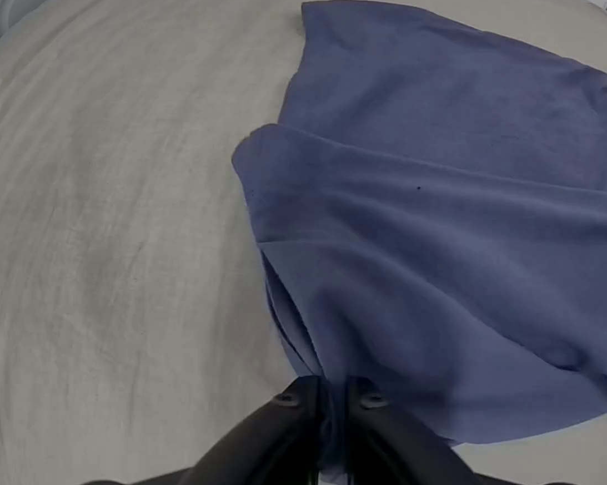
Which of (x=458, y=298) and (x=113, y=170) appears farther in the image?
(x=113, y=170)

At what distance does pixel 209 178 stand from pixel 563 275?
194mm

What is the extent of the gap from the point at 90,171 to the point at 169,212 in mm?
75

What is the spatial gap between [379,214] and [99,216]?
15.0 cm

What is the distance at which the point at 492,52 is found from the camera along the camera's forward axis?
0.687ft

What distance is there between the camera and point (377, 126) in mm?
169

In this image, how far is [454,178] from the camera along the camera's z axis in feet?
0.483

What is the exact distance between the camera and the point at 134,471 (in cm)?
9.8

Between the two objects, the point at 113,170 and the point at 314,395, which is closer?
the point at 314,395

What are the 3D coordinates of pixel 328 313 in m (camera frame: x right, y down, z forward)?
(0.010, 0.028, 0.122)

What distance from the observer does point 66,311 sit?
0.130 meters

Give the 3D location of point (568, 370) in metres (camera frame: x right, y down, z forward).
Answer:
(0.126, 0.063, 0.107)

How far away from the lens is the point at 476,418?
0.105 m

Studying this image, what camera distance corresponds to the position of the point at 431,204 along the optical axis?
0.143m

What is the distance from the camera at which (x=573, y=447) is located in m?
0.090

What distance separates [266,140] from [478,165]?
0.390 feet

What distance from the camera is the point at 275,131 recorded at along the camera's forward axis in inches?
6.45

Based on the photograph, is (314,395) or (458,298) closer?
(314,395)

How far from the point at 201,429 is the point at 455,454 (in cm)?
9.5

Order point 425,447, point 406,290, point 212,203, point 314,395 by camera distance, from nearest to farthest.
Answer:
1. point 425,447
2. point 314,395
3. point 406,290
4. point 212,203

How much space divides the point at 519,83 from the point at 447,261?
0.612 feet

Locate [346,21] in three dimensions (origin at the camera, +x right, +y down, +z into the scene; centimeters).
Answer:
(3.1, -18.3, 21.7)

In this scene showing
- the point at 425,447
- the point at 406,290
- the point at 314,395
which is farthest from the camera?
the point at 406,290
